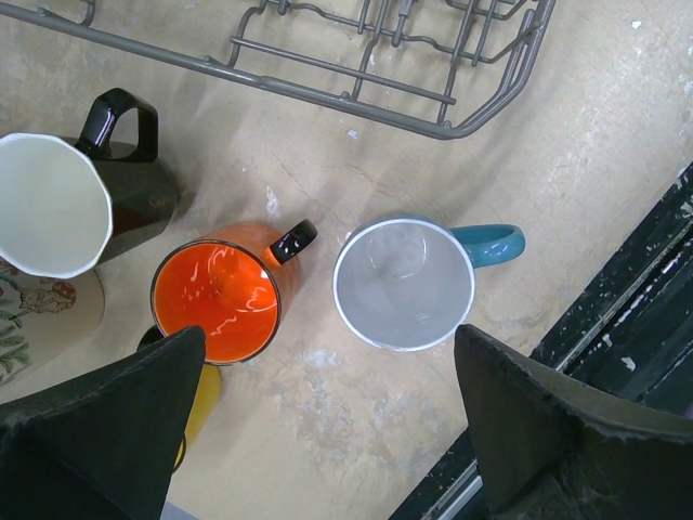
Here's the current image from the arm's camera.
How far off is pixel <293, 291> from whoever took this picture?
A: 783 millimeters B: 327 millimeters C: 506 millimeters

B: 327 millimeters

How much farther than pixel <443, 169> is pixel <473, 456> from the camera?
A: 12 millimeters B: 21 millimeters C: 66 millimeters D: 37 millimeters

C: 66 millimeters

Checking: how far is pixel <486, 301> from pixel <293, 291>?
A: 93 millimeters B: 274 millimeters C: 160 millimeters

C: 160 millimeters

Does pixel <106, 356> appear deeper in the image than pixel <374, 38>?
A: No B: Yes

B: Yes

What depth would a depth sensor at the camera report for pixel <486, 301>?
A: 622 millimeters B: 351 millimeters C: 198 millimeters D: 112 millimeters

B: 351 millimeters

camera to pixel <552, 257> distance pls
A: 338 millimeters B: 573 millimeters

A: 338 millimeters

